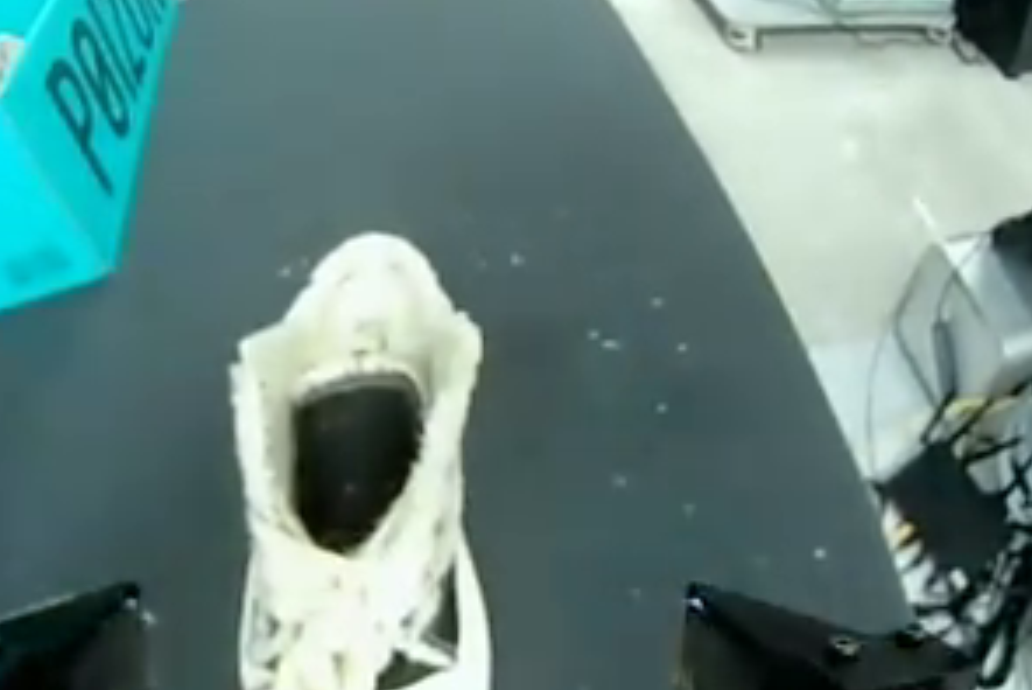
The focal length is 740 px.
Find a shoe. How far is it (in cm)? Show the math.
Position in the image: (362, 600)
Edges: (250, 538), (463, 533)
Span in pixels = sqrt((463 - 250)^2 + (538 - 533)^2) = 213 px
True span: about 7.4 cm
Distance from the camera = focal length * true span / span in pixels = 740 * 7.4 / 213 = 25.7 cm
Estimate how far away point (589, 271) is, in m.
0.396
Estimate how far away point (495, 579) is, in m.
0.307
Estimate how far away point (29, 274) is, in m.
0.448
